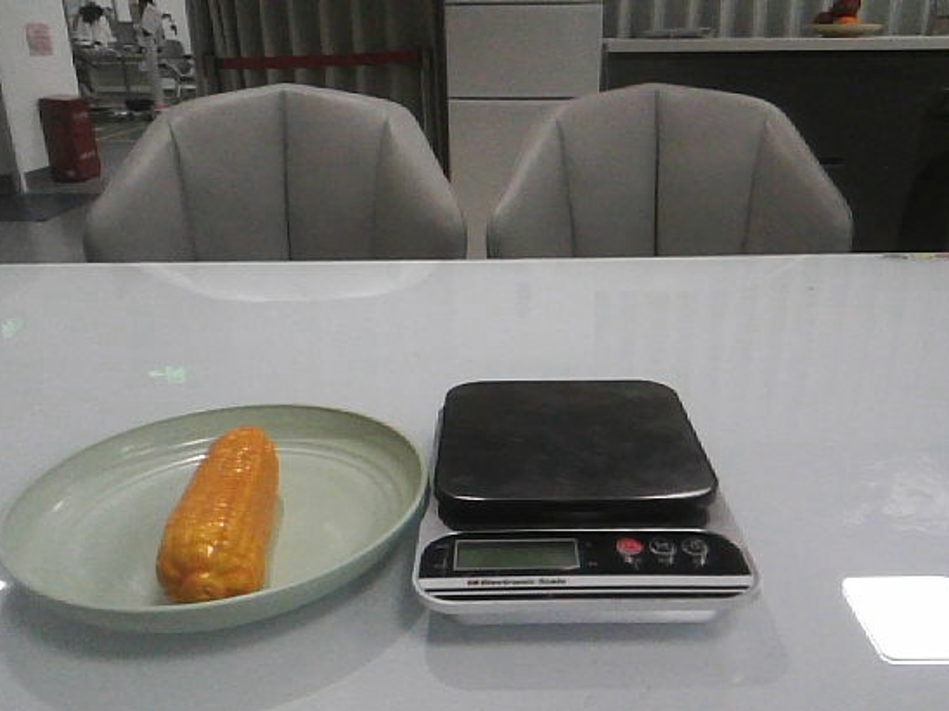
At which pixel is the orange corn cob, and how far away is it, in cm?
(219, 533), 35.1 cm
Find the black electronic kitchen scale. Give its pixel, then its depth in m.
(570, 500), 0.394 m
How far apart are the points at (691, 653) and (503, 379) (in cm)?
32.8
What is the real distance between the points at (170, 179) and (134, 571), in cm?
90.1
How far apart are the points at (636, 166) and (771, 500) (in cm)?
85.3
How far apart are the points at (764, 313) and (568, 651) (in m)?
0.505
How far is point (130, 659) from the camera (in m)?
0.354
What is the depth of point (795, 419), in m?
0.569
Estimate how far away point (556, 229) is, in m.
1.181
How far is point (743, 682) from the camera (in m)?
0.340
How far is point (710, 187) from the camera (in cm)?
119.7
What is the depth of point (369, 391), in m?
0.621
